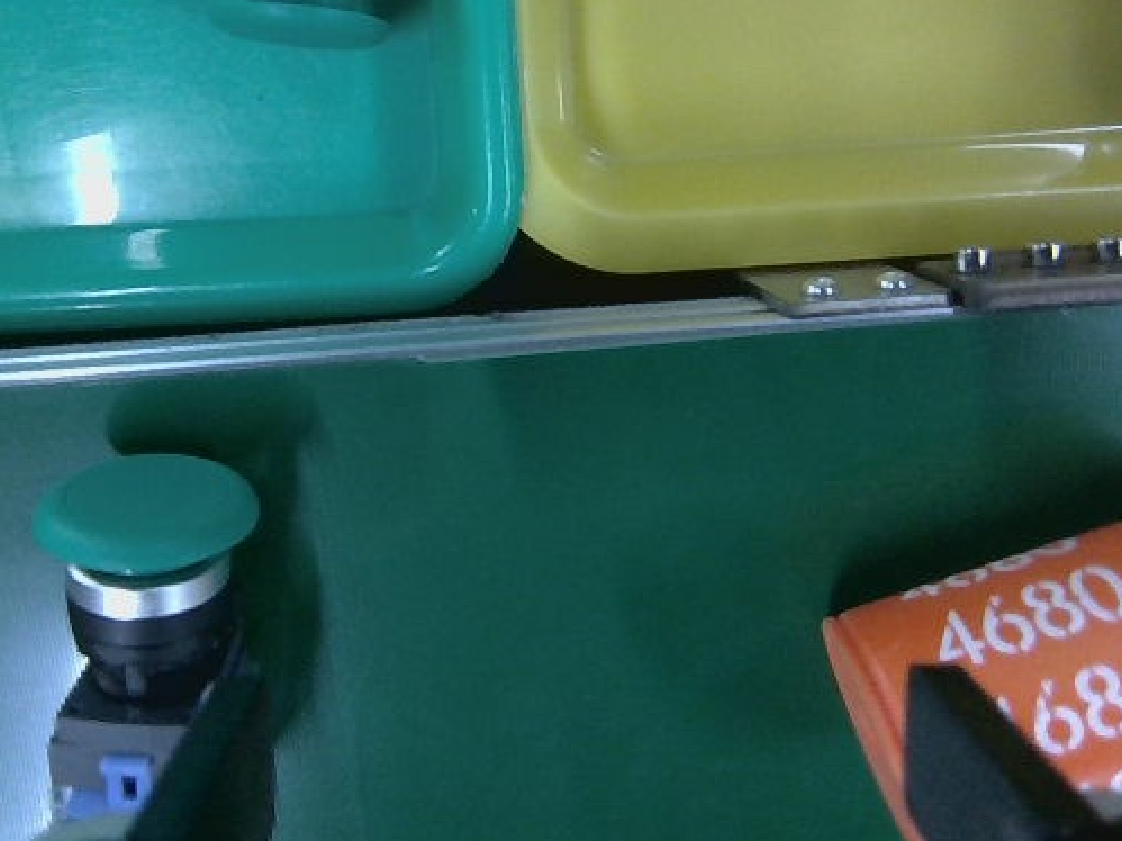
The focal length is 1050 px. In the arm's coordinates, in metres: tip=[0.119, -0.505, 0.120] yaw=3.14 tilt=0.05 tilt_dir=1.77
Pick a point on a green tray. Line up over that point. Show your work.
Green tray: pixel (5, 259)
Going straight down, the gripper lands at: (551, 507)
Error right in the picture ≈ -0.129 m
Error up in the picture ≈ 0.060 m
Picture right, in the arm's axes = (cos(yaw), sin(yaw)) = (cos(3.14), sin(3.14)) = (-1.000, 0.002)
Picture up, in the arm's axes = (-sin(yaw), cos(yaw)) = (-0.002, -1.000)
Move = error right × picture right + error up × picture up = -0.129 × (-1.000, 0.002) + 0.060 × (-0.002, -1.000) = (0.129, -0.060) m
Target = tip + move = (0.119, -0.505) + (0.129, -0.060) = (0.248, -0.565) m
Length of the move = √(0.129² + (-0.060)²) = 0.142 m
Already lined up (within 0.02 m)? 0.142 ≥ 0.02, so no
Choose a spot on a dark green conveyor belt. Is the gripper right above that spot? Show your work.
Dark green conveyor belt: pixel (545, 520)
Going straight down, the gripper lands at: (551, 507)
Error right in the picture ≈ -0.001 m
Error up in the picture ≈ -0.003 m
Picture right, in the arm's axes = (cos(yaw), sin(yaw)) = (cos(3.14), sin(3.14)) = (-1.000, 0.002)
Picture up, in the arm's axes = (-sin(yaw), cos(yaw)) = (-0.002, -1.000)
Move = error right × picture right + error up × picture up = -0.001 × (-1.000, 0.002) + (-0.003) × (-0.002, -1.000) = (0.001, 0.003) m
Target = tip + move = (0.119, -0.505) + (0.001, 0.003) = (0.120, -0.502) m
Length of the move = √(0.001² + 0.003²) = 0.003 m
Lined up (within 0.02 m)? 0.003 < 0.02, so yes
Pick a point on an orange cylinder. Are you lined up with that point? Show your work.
Orange cylinder: pixel (1037, 644)
Going straight down, the gripper lands at: (551, 507)
Error right in the picture ≈ 0.103 m
Error up in the picture ≈ -0.026 m
Picture right, in the arm's axes = (cos(yaw), sin(yaw)) = (cos(3.14), sin(3.14)) = (-1.000, 0.002)
Picture up, in the arm's axes = (-sin(yaw), cos(yaw)) = (-0.002, -1.000)
Move = error right × picture right + error up × picture up = 0.103 × (-1.000, 0.002) + (-0.026) × (-0.002, -1.000) = (-0.103, 0.026) m
Target = tip + move = (0.119, -0.505) + (-0.103, 0.026) = (0.016, -0.479) m
Length of the move = √((-0.103)² + 0.026²) = 0.106 m
Lined up (within 0.02 m)? 0.106 ≥ 0.02, so no
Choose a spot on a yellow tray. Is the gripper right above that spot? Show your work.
Yellow tray: pixel (860, 183)
Going straight down, the gripper lands at: (551, 507)
Error right in the picture ≈ 0.075 m
Error up in the picture ≈ 0.073 m
Picture right, in the arm's axes = (cos(yaw), sin(yaw)) = (cos(3.14), sin(3.14)) = (-1.000, 0.002)
Picture up, in the arm's axes = (-sin(yaw), cos(yaw)) = (-0.002, -1.000)
Move = error right × picture right + error up × picture up = 0.075 × (-1.000, 0.002) + 0.073 × (-0.002, -1.000) = (-0.075, -0.073) m
Target = tip + move = (0.119, -0.505) + (-0.075, -0.073) = (0.044, -0.578) m
Length of the move = √((-0.075)² + (-0.073)²) = 0.105 m
Lined up (within 0.02 m)? 0.105 ≥ 0.02, so no
